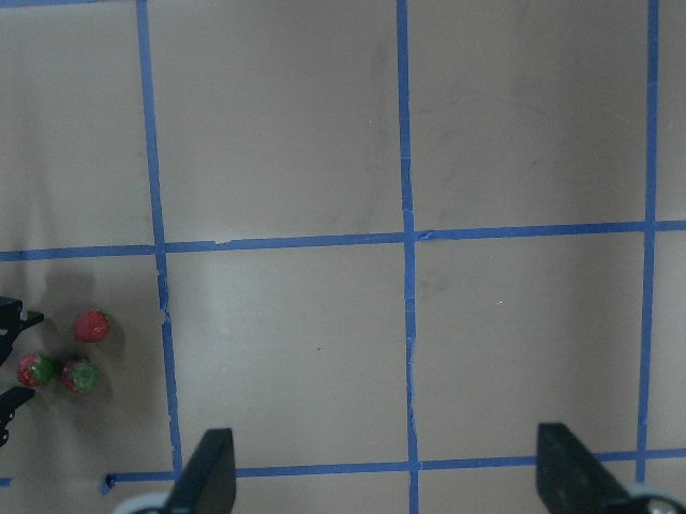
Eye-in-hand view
**Question:** Which way is the strawberry at (91,323) from the gripper, left or right?
[A] left [B] right
**Answer:** [A]

**Question:** tcp to the strawberry at (91,323) along the approach axis, how far
[A] 19.8cm [B] 29.9cm
**Answer:** [B]

